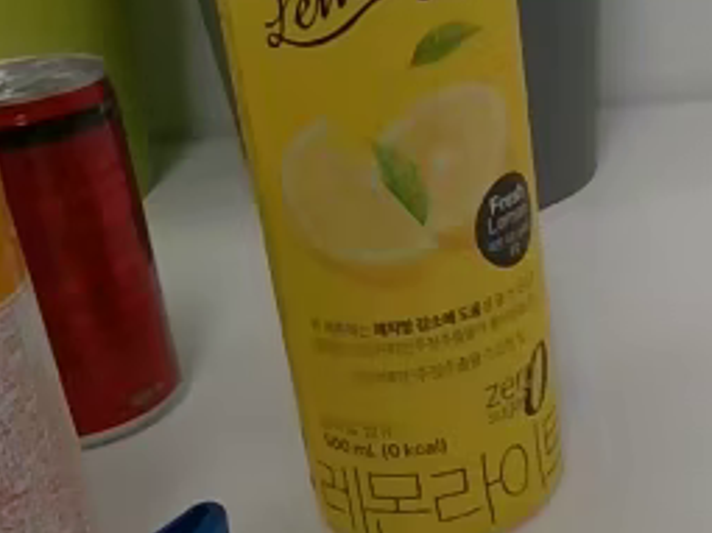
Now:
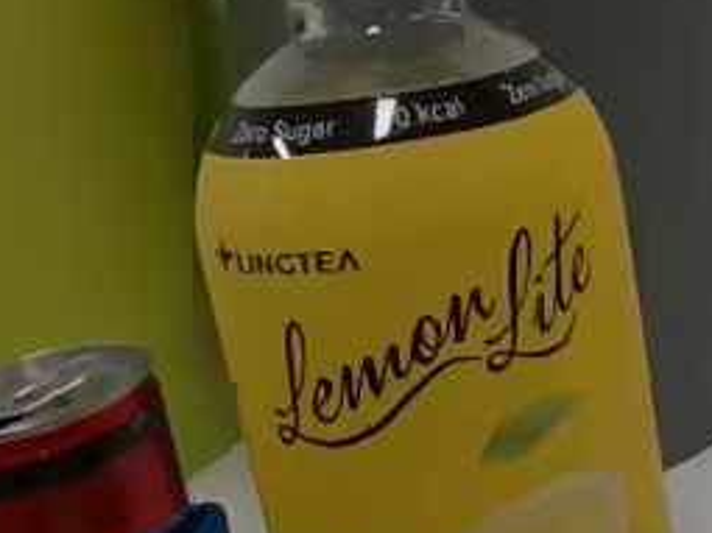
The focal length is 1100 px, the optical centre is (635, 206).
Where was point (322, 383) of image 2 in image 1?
out of view
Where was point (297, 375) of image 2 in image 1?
out of view
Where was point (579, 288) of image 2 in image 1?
out of view
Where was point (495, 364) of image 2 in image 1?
out of view
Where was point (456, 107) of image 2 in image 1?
out of view
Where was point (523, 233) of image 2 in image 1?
out of view
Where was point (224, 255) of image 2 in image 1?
out of view
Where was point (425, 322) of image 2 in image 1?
out of view
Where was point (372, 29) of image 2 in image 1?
out of view
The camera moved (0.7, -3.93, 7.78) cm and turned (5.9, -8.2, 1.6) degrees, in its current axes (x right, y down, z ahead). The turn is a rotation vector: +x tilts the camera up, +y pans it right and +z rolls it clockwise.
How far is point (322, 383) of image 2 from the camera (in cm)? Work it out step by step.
Match in image 1: out of view, so can't triangulate
Depth by eye ≈ 14.3 cm
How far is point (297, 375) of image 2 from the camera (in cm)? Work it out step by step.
Match in image 1: out of view, so can't triangulate
Depth by eye ≈ 14.4 cm
